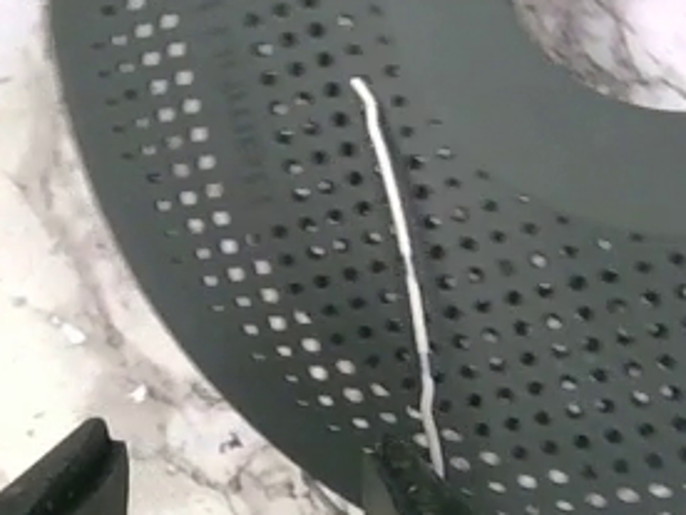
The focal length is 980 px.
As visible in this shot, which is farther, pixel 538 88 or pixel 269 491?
pixel 269 491

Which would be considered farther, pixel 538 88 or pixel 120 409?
pixel 120 409

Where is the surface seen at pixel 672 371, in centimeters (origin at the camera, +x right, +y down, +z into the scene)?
(4.6, 1.6, 13.8)

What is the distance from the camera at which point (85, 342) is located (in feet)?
1.374

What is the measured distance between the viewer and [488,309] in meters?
0.145

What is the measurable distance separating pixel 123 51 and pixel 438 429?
0.077 meters

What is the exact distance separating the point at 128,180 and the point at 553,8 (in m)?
0.344

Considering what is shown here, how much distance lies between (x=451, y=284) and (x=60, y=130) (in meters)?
0.351

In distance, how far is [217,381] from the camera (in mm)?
156

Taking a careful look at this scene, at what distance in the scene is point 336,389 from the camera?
151 millimetres

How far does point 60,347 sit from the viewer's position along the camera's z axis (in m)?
0.419

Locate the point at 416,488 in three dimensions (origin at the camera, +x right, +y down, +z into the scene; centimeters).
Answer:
(0.9, 2.8, 11.5)

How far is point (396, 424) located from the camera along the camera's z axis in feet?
0.489

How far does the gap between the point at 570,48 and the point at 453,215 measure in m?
0.330

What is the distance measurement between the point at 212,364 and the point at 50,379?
0.281m

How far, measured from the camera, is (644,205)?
13.8 cm

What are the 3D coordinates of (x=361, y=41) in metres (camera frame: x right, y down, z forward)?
(0.003, -0.031, 0.146)

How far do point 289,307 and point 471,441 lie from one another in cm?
3.4

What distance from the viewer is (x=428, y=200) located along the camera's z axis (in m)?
0.145

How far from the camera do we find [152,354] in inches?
16.30

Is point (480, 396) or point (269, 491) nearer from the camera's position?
point (480, 396)
